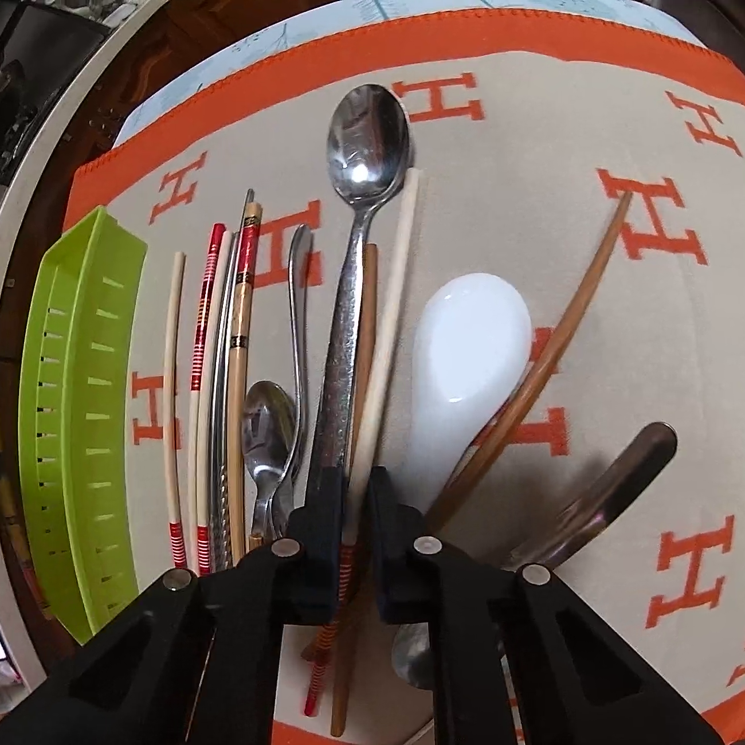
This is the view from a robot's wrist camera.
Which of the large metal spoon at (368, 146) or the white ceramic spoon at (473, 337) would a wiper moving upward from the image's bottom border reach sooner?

the white ceramic spoon

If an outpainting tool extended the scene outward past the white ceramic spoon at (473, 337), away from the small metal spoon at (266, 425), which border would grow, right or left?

right

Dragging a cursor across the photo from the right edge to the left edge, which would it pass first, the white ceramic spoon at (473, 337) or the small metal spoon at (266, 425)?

the white ceramic spoon

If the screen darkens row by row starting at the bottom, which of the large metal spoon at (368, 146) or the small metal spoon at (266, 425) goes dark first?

the small metal spoon

